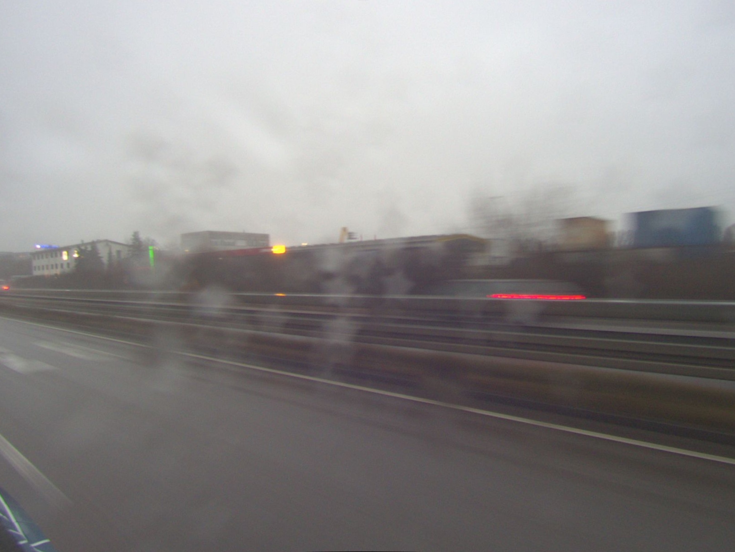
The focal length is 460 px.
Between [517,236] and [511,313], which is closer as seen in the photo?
[511,313]

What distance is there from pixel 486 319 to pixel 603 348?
5.44ft

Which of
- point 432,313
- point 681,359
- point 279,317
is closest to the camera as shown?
point 681,359

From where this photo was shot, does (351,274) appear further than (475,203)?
Yes

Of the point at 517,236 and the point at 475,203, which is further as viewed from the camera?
the point at 475,203

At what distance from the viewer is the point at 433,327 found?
6576 millimetres

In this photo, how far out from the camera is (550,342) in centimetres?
549

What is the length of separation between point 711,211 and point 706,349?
33.2 meters

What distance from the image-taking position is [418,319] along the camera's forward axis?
7589mm

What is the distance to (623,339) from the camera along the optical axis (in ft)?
16.5

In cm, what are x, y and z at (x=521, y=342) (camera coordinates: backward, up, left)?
(-573, -80, -193)

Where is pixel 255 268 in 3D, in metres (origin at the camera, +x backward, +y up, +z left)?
(-35.20, 0.52, 8.62)

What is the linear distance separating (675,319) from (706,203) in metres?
33.0

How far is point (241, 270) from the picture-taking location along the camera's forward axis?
35123mm

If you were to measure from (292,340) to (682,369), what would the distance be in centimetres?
823

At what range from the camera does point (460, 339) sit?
20.5 feet

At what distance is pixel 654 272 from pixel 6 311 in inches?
1209

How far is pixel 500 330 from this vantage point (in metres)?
6.30

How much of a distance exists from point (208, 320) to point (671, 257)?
19.5 meters

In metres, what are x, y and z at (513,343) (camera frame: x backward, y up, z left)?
(-5.81, -0.84, -1.85)

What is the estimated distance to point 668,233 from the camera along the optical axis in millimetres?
32311

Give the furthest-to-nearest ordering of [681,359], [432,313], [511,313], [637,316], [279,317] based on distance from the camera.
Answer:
[279,317], [432,313], [511,313], [637,316], [681,359]

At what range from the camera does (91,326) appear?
48.0 feet
